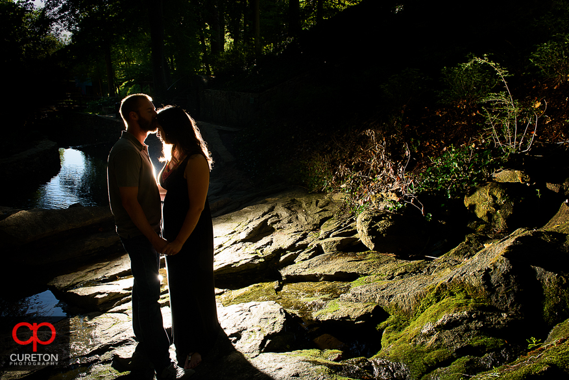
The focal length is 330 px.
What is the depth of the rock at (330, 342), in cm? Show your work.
Opposite edges: (314, 343), (343, 342)
Actual span: about 24.7 cm
Span in pixels = sqrt((343 - 314)^2 + (343 - 342)^2) = 29 px
Distance = focal length * actual span / span in pixels = 330 * 24.7 / 29 = 281.1 cm
